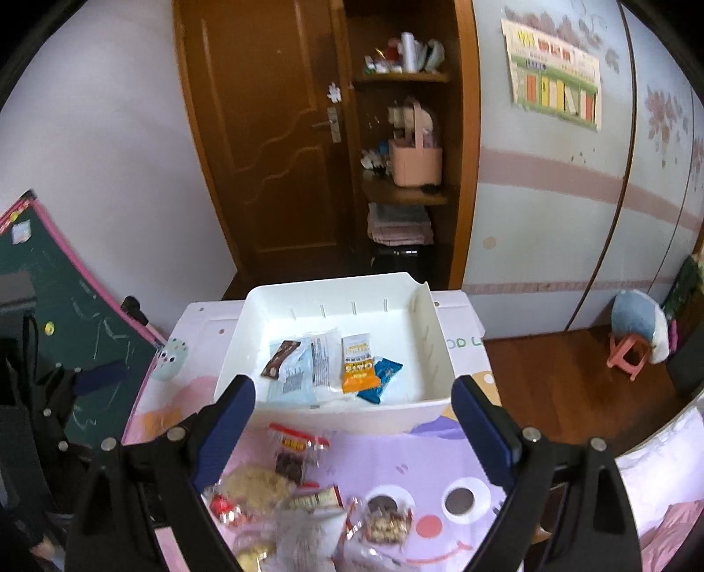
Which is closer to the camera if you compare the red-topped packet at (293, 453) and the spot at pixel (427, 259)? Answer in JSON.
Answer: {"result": "red-topped packet at (293, 453)"}
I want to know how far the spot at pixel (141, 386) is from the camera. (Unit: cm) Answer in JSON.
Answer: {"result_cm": 56.4}
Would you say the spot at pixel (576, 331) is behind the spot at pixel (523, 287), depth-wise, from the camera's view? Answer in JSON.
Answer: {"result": true}
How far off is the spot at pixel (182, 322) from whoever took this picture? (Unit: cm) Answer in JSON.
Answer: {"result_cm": 55.7}
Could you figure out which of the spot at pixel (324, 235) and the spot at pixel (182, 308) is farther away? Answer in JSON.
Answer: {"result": "spot at pixel (324, 235)"}
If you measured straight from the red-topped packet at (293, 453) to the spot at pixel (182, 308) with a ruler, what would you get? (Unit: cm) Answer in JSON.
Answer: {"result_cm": 119.2}
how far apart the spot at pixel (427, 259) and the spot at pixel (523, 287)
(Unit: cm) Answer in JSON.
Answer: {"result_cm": 45.6}
